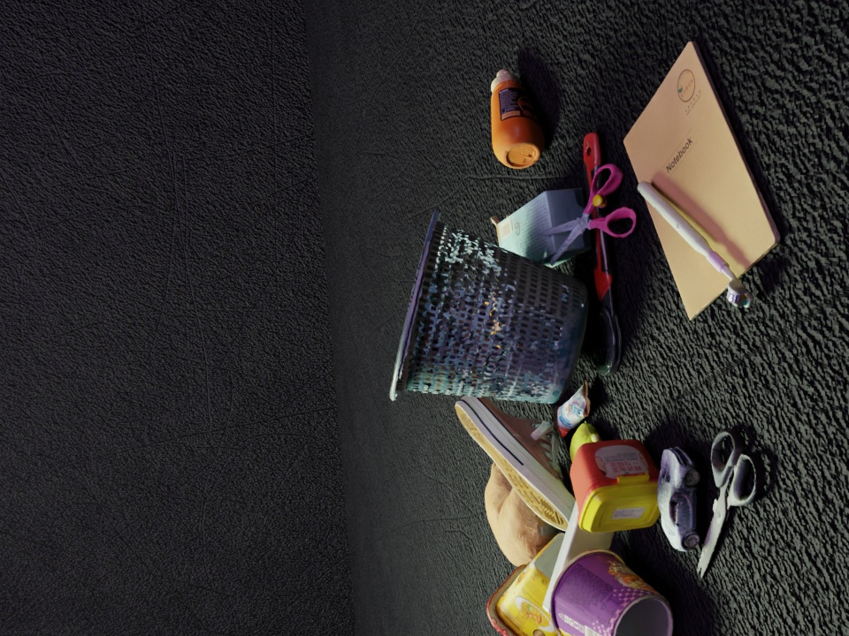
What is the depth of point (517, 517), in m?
1.14
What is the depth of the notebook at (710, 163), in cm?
73.8
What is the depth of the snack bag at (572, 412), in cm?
99.9
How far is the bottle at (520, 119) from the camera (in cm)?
104.9
